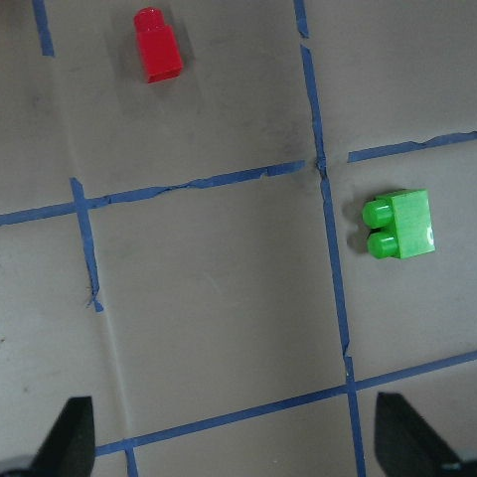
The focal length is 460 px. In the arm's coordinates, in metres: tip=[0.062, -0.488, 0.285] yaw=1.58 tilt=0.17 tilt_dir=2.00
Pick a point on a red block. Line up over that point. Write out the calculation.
Red block: at (159, 52)
Spot straight below the gripper: (165, 285)
Error right in the image ≈ -0.003 m
Error up in the image ≈ 0.208 m
Image right, in the arm's axes = (cos(yaw), sin(yaw)) = (cos(1.58), sin(1.58)) = (-0.009, 1.000)
Image up, in the arm's axes = (-sin(yaw), cos(yaw)) = (-1.000, -0.009)
Move = error right * image right + error up * image up = -0.003 * (-0.009, 1.000) + 0.208 * (-1.000, -0.009) = (-0.208, -0.005) m
Goal = tip + move = (0.062, -0.488) + (-0.208, -0.005) = (-0.146, -0.493) m
Length of the move = sqrt((-0.208)^2 + (-0.005)^2) = 0.208 m
Lined up before the move (within 0.02 m)? 0.208 >= 0.02, so no
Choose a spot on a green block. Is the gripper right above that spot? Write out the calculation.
Green block: at (397, 216)
Spot straight below the gripper: (165, 285)
Error right in the image ≈ 0.223 m
Error up in the image ≈ 0.064 m
Image right, in the arm's axes = (cos(yaw), sin(yaw)) = (cos(1.58), sin(1.58)) = (-0.009, 1.000)
Image up, in the arm's axes = (-sin(yaw), cos(yaw)) = (-1.000, -0.009)
Move = error right * image right + error up * image up = 0.223 * (-0.009, 1.000) + 0.064 * (-1.000, -0.009) = (-0.066, 0.222) m
Goal = tip + move = (0.062, -0.488) + (-0.066, 0.222) = (-0.004, -0.266) m
Length of the move = sqrt((-0.066)^2 + 0.222^2) = 0.232 m
Lined up (within 0.02 m)? 0.232 >= 0.02, so no
